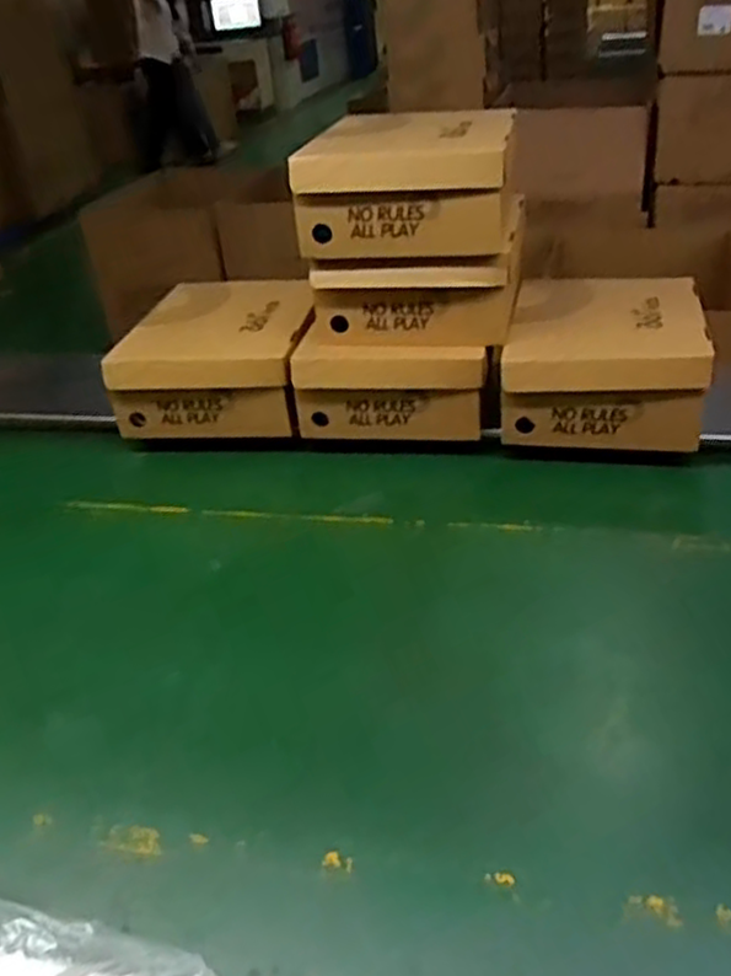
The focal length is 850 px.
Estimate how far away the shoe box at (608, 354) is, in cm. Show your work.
Edge pixels: (500, 365), (713, 365)
True size ≈ 29.2 cm
Apparent size = 713 − 500 = 213 px
Depth = focal length × true size / apparent size = 850 × 29.2 / 213 = 116.5 cm
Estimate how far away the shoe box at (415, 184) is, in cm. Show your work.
Edge pixels: (289, 188), (513, 178)
True size ≈ 29.0 cm
Apparent size = √((513 − 289)² + (188 − 178)²) = 224 px
Depth = focal length × true size / apparent size = 850 × 29.0 / 224 = 110.0 cm
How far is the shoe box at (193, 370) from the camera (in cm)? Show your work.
Edge pixels: (100, 361), (290, 361)
True size ≈ 28.4 cm
Apparent size = 290 − 100 = 190 px
Depth = focal length × true size / apparent size = 850 × 28.4 / 190 = 127.1 cm
